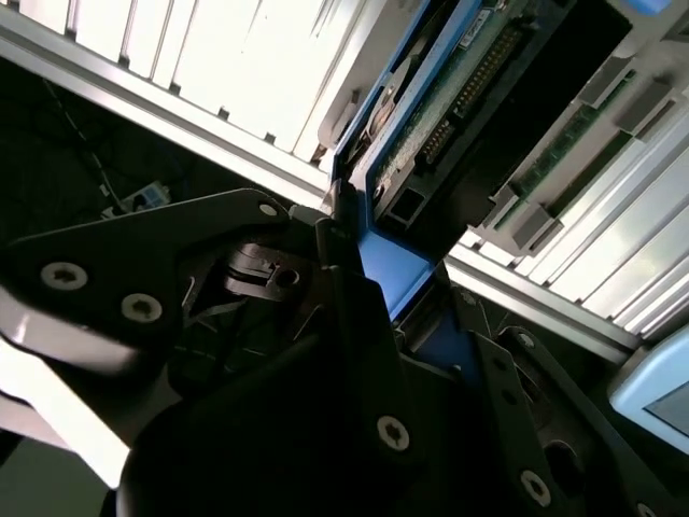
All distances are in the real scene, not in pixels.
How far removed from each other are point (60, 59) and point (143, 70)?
6.4 cm

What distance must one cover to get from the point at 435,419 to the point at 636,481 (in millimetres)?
45

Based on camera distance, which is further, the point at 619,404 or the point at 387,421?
the point at 619,404

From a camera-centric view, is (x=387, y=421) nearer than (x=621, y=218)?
Yes

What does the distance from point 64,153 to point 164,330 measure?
4.738ft

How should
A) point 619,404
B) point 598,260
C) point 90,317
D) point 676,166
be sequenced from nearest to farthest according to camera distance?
1. point 90,317
2. point 676,166
3. point 598,260
4. point 619,404

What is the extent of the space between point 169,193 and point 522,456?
1.349 m

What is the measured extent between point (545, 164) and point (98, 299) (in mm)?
320

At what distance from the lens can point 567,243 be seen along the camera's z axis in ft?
1.216

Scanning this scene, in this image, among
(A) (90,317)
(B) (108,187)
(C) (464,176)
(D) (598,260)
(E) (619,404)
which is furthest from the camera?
(B) (108,187)

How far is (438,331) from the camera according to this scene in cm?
12.0

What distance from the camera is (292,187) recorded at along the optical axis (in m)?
0.358

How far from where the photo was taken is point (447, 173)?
0.116 meters

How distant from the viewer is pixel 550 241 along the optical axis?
37.1cm

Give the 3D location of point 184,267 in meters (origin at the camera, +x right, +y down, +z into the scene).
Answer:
(-0.032, 0.002, 0.086)

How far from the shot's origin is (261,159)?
1.151 ft

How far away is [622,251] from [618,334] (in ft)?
0.322

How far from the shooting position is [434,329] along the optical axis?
0.122 metres

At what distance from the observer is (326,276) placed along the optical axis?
0.097 m

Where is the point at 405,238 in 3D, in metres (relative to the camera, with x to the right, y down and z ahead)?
(0.018, -0.005, 0.126)

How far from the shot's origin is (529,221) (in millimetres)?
347

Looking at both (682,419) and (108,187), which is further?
(108,187)

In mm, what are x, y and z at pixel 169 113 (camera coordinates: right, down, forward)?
(-137, -112, 333)
